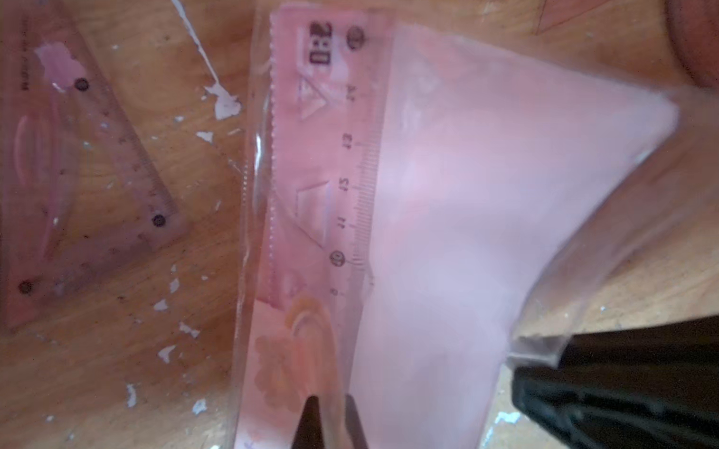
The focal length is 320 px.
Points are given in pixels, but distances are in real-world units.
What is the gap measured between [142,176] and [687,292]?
0.902 ft

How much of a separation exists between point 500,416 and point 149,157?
0.184m

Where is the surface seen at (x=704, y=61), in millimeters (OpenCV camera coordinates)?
(189, -84, 199)

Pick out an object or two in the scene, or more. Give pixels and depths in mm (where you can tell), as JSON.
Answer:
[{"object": "set square", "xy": [63, 177], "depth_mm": 102}, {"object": "pink ruler", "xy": [326, 152]}]

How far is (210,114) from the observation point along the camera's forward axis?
118 mm

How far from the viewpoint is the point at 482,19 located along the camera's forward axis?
6.11 inches

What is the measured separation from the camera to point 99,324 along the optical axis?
105 mm

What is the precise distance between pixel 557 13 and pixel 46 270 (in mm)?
242

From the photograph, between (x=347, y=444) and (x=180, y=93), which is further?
(x=180, y=93)

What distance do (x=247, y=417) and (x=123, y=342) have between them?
5.3 cm

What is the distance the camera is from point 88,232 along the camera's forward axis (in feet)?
0.342

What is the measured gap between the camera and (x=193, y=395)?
0.374 ft

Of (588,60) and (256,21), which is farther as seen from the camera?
(588,60)

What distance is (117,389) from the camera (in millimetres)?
106

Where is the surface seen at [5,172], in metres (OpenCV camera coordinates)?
(-0.121, -0.017, 0.097)

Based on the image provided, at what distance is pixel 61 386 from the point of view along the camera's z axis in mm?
101

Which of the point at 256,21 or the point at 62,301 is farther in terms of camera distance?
the point at 256,21

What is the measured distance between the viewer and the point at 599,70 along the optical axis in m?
0.176
